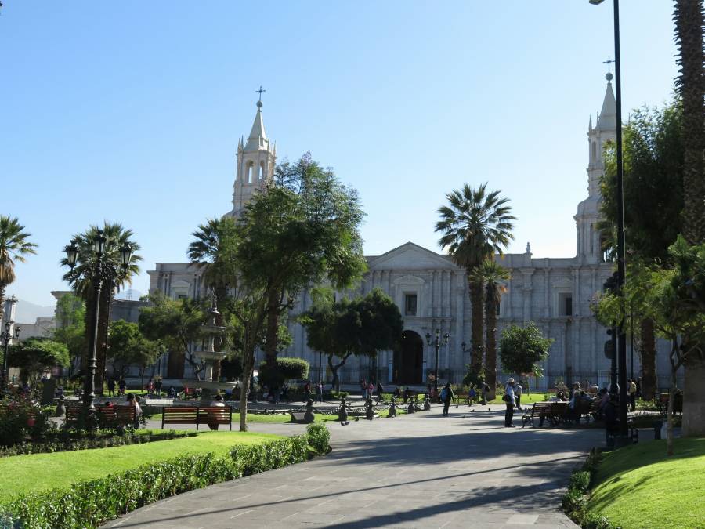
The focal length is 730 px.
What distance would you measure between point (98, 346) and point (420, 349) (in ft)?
93.7

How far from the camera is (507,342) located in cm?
4125

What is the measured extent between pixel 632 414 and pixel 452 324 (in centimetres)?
3233

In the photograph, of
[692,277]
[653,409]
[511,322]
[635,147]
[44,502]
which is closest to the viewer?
[44,502]

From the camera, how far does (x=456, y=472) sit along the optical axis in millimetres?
12016

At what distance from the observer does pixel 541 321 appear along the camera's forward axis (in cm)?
5500

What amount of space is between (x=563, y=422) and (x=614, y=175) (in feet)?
25.3

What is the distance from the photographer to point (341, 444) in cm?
1667

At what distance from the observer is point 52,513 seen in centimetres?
706

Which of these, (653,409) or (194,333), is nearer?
(653,409)

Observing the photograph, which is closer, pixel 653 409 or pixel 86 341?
pixel 653 409

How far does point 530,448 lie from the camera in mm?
15516

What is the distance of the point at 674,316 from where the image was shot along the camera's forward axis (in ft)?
36.5

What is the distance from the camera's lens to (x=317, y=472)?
476 inches

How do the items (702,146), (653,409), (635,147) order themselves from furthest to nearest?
(653,409), (635,147), (702,146)

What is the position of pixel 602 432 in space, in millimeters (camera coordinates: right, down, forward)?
(6625, 4458, 19422)

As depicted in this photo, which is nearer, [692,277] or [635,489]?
[635,489]

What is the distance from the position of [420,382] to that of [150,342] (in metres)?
21.3

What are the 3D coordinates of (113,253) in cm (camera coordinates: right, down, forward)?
(-1255, -58, 3859)

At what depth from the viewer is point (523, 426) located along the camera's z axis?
21.8m

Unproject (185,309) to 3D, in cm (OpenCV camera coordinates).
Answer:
(-1152, 308, 5056)

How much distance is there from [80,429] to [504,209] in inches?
1167

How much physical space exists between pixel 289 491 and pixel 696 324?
713 cm
